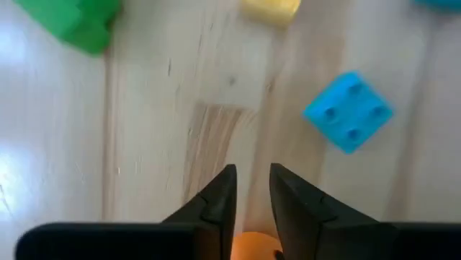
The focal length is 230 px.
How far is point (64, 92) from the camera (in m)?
0.155
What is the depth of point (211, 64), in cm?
14.4
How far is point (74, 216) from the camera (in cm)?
16.8
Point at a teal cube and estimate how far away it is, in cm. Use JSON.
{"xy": [349, 111], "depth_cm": 12.1}
